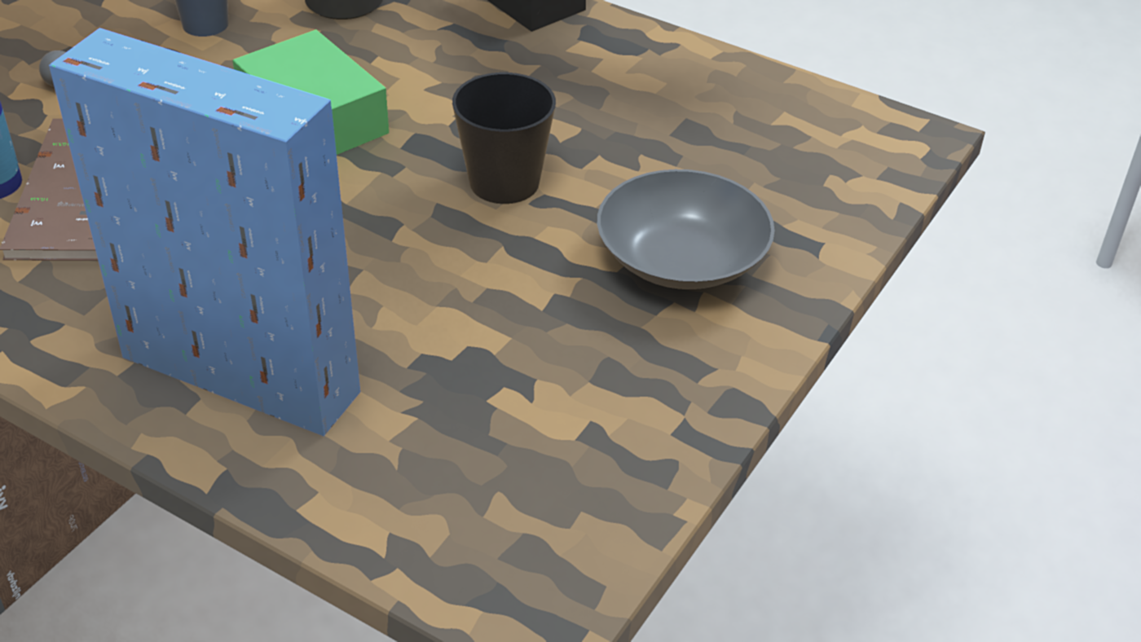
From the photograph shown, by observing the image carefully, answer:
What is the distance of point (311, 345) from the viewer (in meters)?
1.044

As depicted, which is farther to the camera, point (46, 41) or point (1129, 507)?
point (1129, 507)

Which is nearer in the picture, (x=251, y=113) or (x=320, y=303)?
(x=251, y=113)

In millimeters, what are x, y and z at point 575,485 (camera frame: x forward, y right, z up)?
(1080, 4, -121)

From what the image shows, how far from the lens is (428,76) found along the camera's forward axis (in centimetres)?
146.8

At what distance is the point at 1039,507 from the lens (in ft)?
7.257

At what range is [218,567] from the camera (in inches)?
82.38

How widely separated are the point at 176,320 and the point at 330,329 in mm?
127

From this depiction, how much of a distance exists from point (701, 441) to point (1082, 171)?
1.969 meters

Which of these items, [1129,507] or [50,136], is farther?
[1129,507]

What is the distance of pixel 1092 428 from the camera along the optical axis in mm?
2336

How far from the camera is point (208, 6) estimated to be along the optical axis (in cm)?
148.6

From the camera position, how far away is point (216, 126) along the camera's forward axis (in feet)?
3.100

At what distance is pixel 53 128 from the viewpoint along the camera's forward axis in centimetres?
136.7

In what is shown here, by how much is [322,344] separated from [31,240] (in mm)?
347

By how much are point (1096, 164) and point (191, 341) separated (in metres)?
2.197

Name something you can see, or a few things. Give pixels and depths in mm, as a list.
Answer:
- box (215, 225): 1008 mm
- bowl (685, 228): 1296 mm

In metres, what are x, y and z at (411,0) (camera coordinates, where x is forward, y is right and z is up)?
(1.573, -0.169, 0.342)
